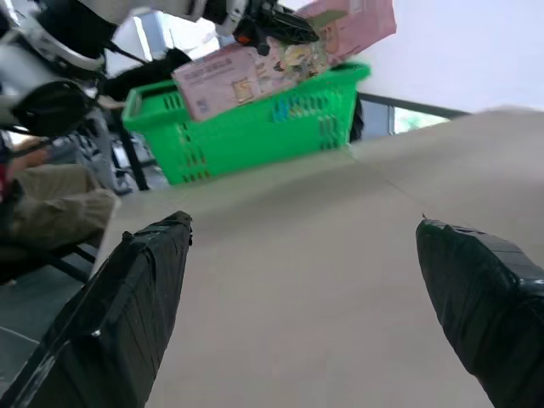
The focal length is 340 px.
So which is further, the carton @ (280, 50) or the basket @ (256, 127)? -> the basket
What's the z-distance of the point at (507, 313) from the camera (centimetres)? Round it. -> 6 cm
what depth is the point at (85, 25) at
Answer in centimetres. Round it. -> 30 cm
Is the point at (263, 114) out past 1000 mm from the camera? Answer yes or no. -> no
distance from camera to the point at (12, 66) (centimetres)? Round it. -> 30 cm
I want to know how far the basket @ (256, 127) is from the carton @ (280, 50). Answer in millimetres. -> 165 mm
